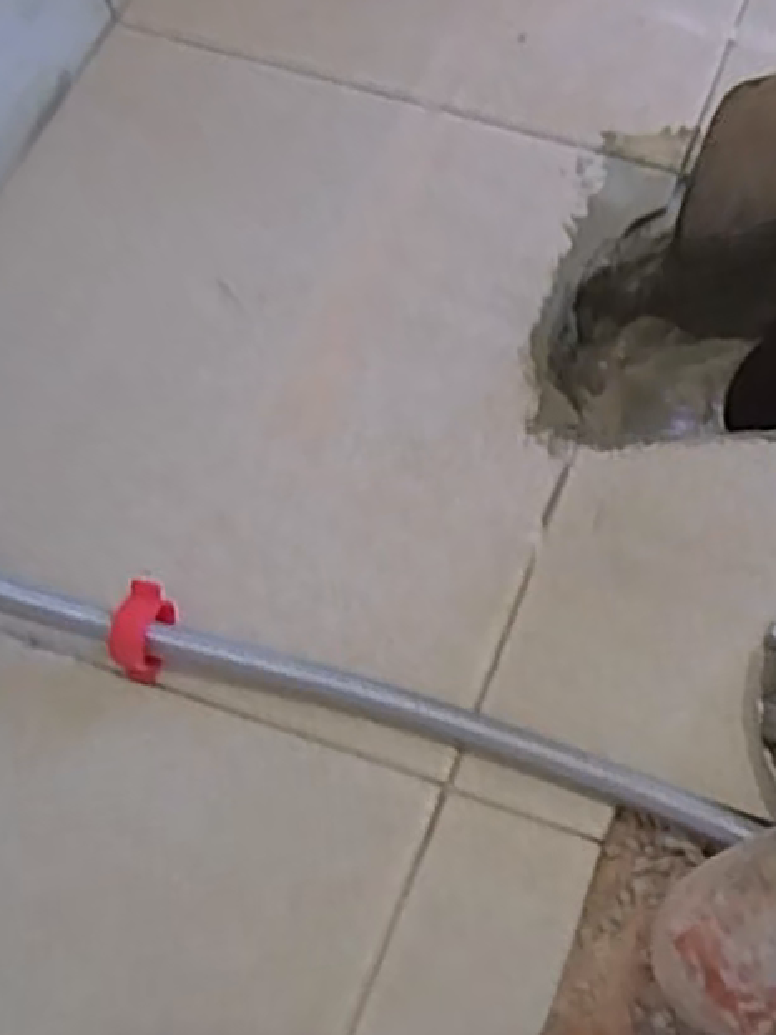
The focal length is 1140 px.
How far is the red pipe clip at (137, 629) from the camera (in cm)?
41.3
